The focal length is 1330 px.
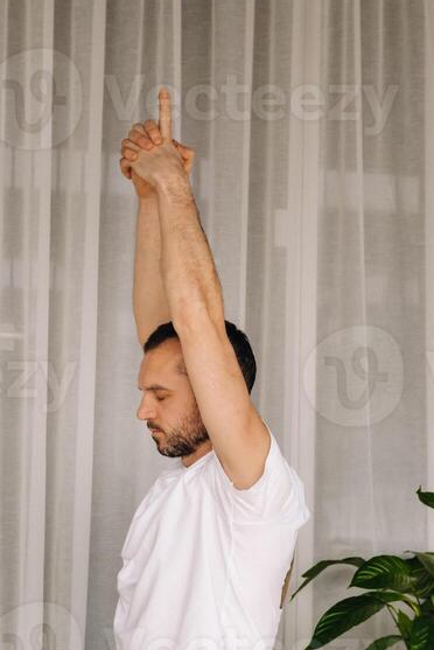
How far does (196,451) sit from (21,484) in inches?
45.8

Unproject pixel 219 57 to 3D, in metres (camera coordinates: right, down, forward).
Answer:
(0.01, -0.75, 3.77)

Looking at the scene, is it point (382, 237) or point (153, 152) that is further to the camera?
point (382, 237)

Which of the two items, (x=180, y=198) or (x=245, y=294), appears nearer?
(x=180, y=198)

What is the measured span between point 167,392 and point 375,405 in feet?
4.99

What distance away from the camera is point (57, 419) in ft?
11.7

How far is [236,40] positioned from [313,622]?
1650mm

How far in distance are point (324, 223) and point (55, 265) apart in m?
0.79

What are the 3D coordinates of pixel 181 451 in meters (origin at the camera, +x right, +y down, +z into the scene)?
(-0.07, 0.23, 2.45)

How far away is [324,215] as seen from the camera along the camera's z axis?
384 cm

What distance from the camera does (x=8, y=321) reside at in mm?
3559

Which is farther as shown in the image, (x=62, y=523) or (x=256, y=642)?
(x=62, y=523)

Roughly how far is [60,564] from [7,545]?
0.15m

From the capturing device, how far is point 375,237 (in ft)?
12.7

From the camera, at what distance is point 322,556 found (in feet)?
12.3

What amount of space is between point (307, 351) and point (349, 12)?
992 mm

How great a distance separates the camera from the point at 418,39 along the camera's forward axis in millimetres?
3941

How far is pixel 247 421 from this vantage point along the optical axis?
7.22 feet

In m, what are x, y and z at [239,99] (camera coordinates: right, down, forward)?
(0.06, -0.63, 3.77)

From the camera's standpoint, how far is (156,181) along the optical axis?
2285 millimetres

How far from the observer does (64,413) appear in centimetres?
355
